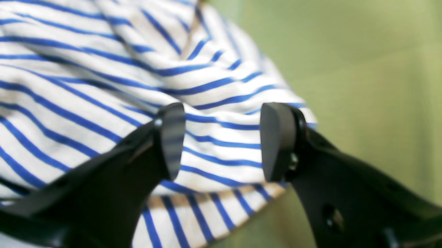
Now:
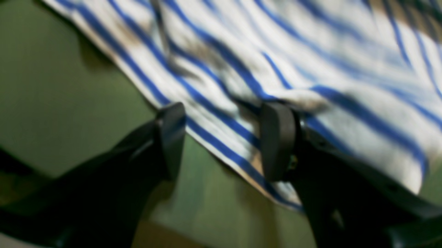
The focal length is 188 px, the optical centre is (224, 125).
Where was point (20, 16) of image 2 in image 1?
out of view
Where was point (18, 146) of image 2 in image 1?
out of view
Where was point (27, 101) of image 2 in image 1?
out of view
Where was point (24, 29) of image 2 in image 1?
out of view
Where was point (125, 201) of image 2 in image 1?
on the gripper
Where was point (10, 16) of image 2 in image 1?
out of view
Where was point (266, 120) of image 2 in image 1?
on the gripper
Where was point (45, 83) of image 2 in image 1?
out of view
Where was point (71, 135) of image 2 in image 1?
out of view
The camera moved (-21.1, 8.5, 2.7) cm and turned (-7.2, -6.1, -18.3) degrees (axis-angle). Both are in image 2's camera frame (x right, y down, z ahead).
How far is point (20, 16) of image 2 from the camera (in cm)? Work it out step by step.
Same point in image 1: out of view, so can't triangulate
Estimated depth ≈ 12.3 cm
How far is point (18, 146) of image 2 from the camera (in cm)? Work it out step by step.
Same point in image 1: out of view, so can't triangulate
Estimated depth ≈ 11.8 cm
